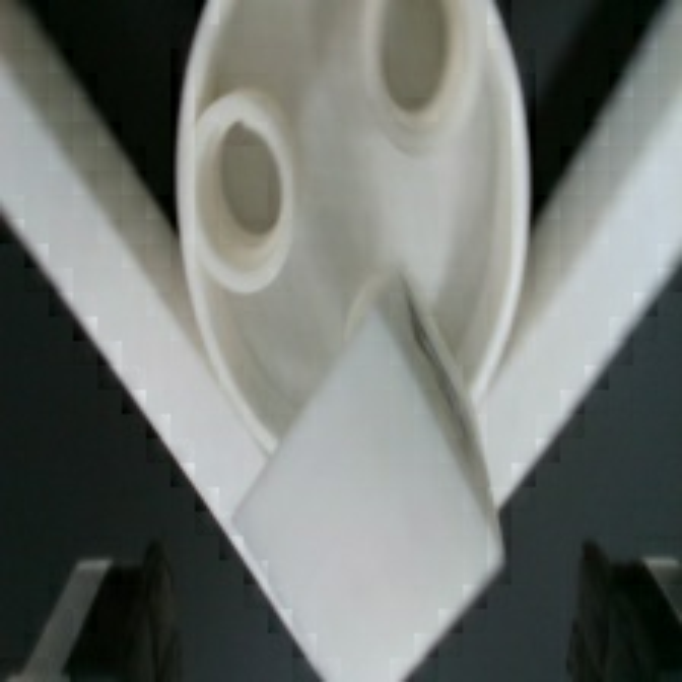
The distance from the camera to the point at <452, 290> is 163 millimetres.
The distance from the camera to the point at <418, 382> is 83 millimetres.
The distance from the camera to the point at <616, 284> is 143 millimetres.
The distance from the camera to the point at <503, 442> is 153 millimetres.
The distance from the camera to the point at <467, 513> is 86 millimetres.
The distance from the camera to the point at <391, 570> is 89 millimetres.
